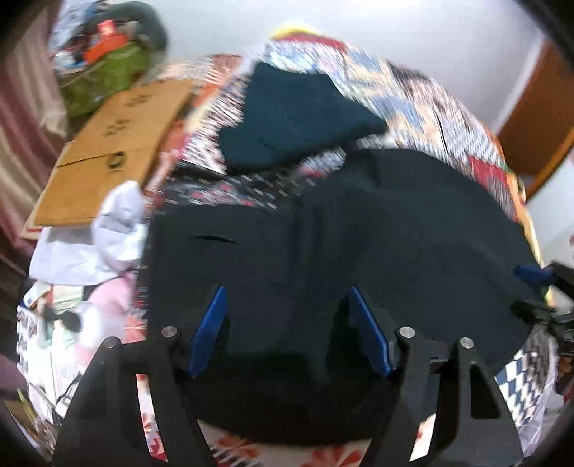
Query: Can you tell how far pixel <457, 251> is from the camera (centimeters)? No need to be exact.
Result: 14
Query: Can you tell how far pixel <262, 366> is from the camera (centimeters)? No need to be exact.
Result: 13
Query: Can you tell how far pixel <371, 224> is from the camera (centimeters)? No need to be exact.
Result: 16
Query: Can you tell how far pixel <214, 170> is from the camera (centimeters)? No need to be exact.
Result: 28
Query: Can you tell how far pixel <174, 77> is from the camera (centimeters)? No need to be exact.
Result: 56
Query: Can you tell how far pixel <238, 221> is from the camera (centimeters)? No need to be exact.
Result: 20
